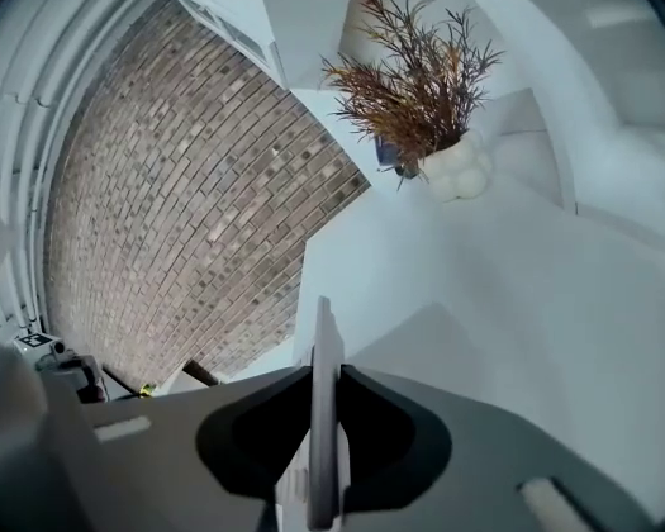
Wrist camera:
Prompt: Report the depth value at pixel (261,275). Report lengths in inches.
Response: 39.3

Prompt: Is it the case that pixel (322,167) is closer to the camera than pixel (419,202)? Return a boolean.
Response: False

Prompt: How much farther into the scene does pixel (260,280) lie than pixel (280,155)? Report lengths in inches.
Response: 8.8

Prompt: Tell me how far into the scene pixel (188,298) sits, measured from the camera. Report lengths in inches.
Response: 39.6

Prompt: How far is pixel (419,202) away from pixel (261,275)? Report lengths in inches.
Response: 34.2

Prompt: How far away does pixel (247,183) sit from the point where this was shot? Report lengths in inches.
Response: 32.1

